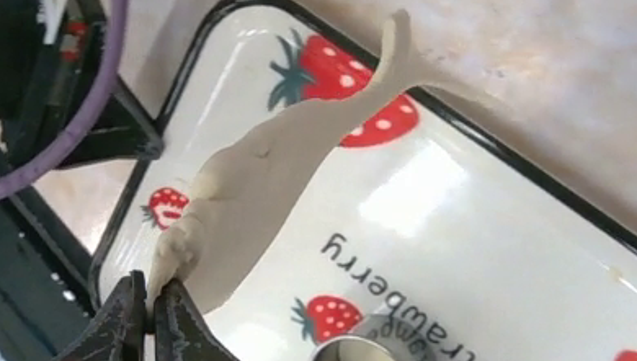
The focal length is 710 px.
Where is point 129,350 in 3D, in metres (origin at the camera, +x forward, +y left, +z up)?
(0.098, 0.027, -0.025)

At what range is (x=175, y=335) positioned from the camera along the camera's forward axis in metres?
0.105

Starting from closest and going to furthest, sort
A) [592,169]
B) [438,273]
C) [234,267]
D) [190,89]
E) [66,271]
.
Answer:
[234,267] < [592,169] < [438,273] < [190,89] < [66,271]

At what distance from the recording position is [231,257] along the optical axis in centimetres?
15.4

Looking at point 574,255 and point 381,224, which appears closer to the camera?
point 574,255

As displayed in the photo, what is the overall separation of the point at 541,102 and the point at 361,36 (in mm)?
90

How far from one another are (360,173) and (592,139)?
0.108 meters

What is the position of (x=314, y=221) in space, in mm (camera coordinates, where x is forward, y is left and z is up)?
(402, 4, -23)

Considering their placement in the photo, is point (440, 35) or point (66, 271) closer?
point (440, 35)

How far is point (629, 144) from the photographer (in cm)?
33.0

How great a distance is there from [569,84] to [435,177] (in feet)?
0.236

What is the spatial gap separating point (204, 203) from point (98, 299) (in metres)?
0.383

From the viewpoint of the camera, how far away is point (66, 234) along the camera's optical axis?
0.505 meters

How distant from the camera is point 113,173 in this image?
46.7 centimetres

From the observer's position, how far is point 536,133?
0.344 metres

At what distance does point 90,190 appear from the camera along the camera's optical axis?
18.89 inches

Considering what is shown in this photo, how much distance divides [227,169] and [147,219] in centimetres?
31.8

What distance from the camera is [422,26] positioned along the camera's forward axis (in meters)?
0.357

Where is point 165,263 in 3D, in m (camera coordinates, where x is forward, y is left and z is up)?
(0.135, 0.030, -0.016)

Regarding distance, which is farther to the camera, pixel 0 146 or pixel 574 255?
pixel 0 146

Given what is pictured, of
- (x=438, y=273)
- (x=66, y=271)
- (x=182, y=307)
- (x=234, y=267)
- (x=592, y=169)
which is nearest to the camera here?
(x=182, y=307)

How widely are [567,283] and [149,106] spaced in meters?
0.253

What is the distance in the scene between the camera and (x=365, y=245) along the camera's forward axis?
392mm
